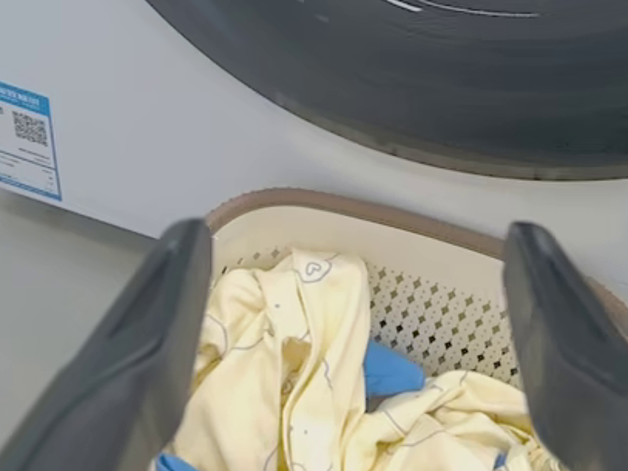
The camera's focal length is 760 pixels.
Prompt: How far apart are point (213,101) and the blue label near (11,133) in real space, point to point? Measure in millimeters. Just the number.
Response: 173

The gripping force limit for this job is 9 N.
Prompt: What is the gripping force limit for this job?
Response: 9 N

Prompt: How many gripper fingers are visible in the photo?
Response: There are two gripper fingers visible.

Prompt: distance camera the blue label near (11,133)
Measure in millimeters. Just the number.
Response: 553

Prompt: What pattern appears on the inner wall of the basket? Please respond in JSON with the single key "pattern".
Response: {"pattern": "rows of small diamond-shaped holes"}

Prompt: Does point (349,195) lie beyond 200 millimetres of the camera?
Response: yep

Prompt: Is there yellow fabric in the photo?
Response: Yes, there is pale yellow fabric in the photo.

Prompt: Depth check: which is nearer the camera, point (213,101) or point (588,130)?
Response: point (588,130)

